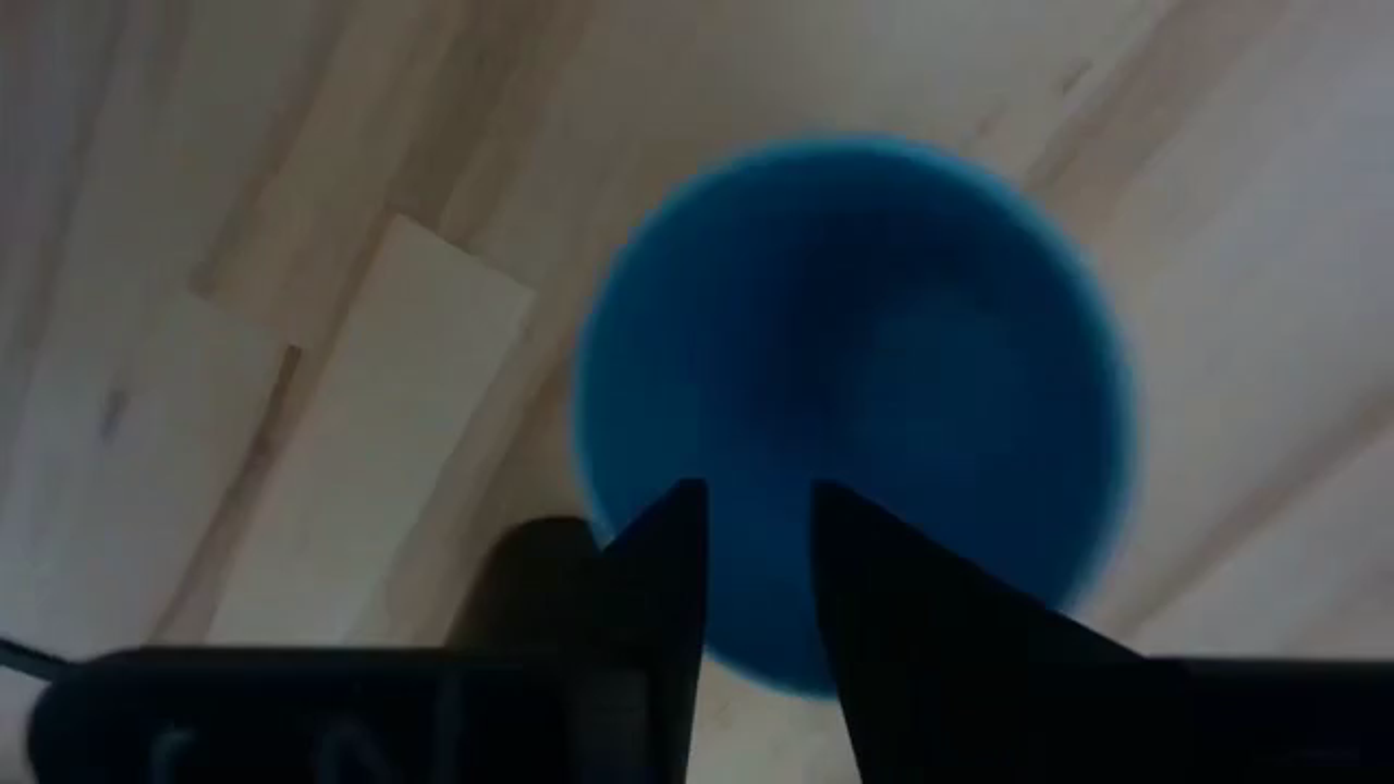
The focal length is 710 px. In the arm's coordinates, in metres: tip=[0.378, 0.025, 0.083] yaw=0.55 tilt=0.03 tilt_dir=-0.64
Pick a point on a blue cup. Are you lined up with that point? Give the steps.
Blue cup: pixel (850, 336)
Going straight down, the gripper lands at: (742, 381)
Offset right in the image ≈ 0.028 m
Offset up in the image ≈ 0.007 m
Image right, in the arm's axes = (cos(yaw), sin(yaw)) = (cos(0.55), sin(0.55)) = (0.853, 0.523)
Image up, in the arm's axes = (-sin(yaw), cos(yaw)) = (-0.523, 0.853)
Move = offset right * image right + offset up * image up = 0.028 * (0.853, 0.523) + 0.007 * (-0.523, 0.853) = (0.020, 0.021) m
Target = tip + move = (0.378, 0.025) + (0.020, 0.021) = (0.398, 0.046) m
Distance to move = sqrt(0.020^2 + 0.021^2) = 0.029 m
Lined up (within 0.02 m)? 0.029 >= 0.02, so no
